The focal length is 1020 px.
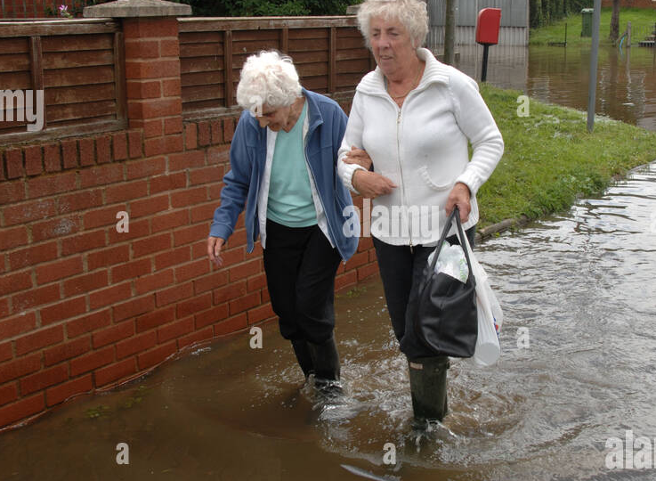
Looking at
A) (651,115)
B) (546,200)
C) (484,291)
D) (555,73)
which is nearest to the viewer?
(484,291)

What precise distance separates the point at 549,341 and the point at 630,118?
11.1 meters

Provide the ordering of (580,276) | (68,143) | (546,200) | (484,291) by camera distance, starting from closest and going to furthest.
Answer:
(484,291)
(68,143)
(580,276)
(546,200)

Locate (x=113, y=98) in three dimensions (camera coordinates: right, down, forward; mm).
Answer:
(-1136, -753, 5503)

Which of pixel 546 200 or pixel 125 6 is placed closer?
pixel 125 6

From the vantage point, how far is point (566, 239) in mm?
8565

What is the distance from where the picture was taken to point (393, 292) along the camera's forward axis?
4572 millimetres

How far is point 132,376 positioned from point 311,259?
1.37 m

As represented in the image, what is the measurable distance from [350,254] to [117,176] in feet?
4.47

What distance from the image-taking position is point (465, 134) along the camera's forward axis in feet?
14.6

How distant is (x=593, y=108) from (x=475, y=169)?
32.1ft

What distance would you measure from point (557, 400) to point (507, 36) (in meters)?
25.8

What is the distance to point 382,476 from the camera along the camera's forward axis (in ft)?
14.3

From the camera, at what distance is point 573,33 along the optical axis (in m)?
39.1

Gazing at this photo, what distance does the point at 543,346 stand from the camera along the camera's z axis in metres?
5.88

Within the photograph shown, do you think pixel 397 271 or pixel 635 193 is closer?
pixel 397 271

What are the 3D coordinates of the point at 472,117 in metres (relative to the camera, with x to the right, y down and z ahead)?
(0.62, -0.53, 4.35)

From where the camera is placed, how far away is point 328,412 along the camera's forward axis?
5.05 meters

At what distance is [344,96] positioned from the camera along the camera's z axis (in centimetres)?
724

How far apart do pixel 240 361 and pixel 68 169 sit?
1.49m

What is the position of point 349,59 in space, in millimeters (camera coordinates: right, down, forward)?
(154, -1283, 7237)

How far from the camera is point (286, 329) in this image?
16.8 ft

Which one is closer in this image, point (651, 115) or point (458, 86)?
point (458, 86)
